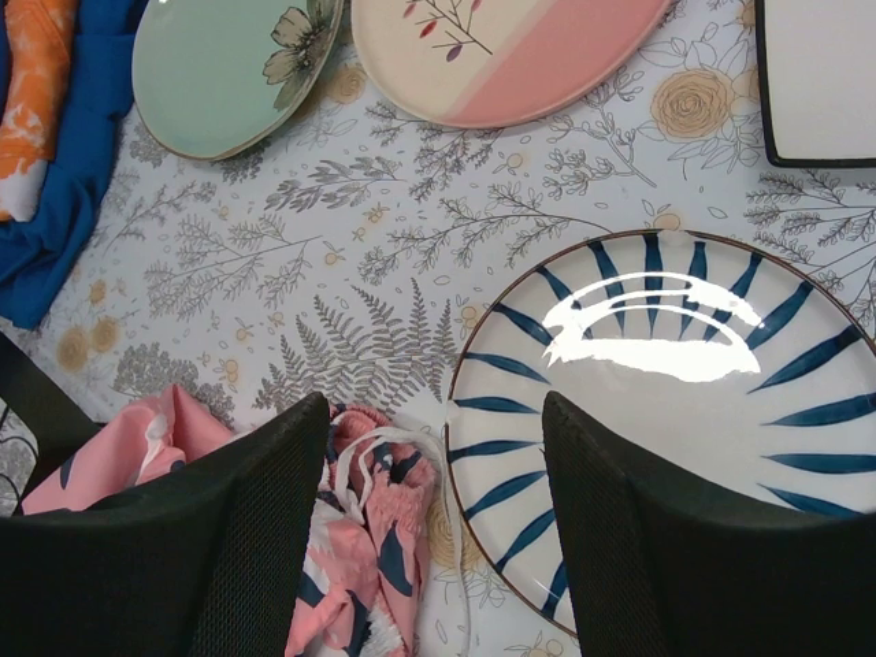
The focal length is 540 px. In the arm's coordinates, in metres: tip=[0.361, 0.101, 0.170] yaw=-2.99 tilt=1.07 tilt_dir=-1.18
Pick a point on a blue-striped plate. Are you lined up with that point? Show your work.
Blue-striped plate: pixel (686, 338)
Spot straight below the gripper: (549, 410)
Gap right in the picture ~ 0.069 m
Gap up in the picture ~ 0.035 m
Picture right, in the arm's axes = (cos(yaw), sin(yaw)) = (cos(-2.99), sin(-2.99)) = (-0.989, -0.151)
Picture up, in the arm's axes = (-sin(yaw), cos(yaw)) = (0.151, -0.989)
Move = gap right * picture right + gap up * picture up = 0.069 * (-0.989, -0.151) + 0.035 * (0.151, -0.989) = (-0.063, -0.045) m
Goal = tip + move = (0.361, 0.101) + (-0.063, -0.045) = (0.298, 0.056) m
Length of the move = sqrt((-0.063)**2 + (-0.045)**2) = 0.077 m
Lined up (within 0.02 m)? 0.077 >= 0.02, so no
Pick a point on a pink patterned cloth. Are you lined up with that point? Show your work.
Pink patterned cloth: pixel (363, 578)
Spot straight below the gripper: (549, 410)
Gap right in the picture ~ -0.096 m
Gap up in the picture ~ -0.088 m
Picture right, in the arm's axes = (cos(yaw), sin(yaw)) = (cos(-2.99), sin(-2.99)) = (-0.989, -0.151)
Picture up, in the arm's axes = (-sin(yaw), cos(yaw)) = (0.151, -0.989)
Move = gap right * picture right + gap up * picture up = -0.096 * (-0.989, -0.151) + (-0.088) * (0.151, -0.989) = (0.082, 0.102) m
Goal = tip + move = (0.361, 0.101) + (0.082, 0.102) = (0.443, 0.203) m
Length of the move = sqrt(0.082**2 + 0.102**2) = 0.131 m
Lined up (within 0.02 m)? 0.131 >= 0.02, so no
